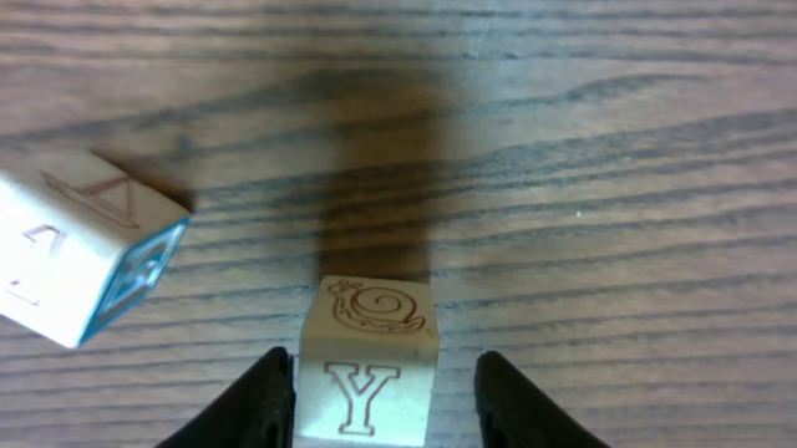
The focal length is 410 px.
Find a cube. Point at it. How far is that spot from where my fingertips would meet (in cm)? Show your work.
Where the fingertips would meet: pixel (394, 370), depth ~ 9.5 cm
Cube: pixel (369, 330), depth ~ 8.9 cm
Forward = object depth - fingertip depth = 8.9 - 9.5 = -0.6 cm
Right of the fingertips ~ -0.5 cm
Down from the fingertips ~ -1.1 cm
Total distance = sqrt(forward**2 + right**2 + down**2) = sqrt((-0.6)**2 + (-0.5)**2 + (-1.1)**2) = 1.3 cm
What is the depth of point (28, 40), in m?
0.099
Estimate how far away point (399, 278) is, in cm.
11.5
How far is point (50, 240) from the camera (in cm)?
8.1
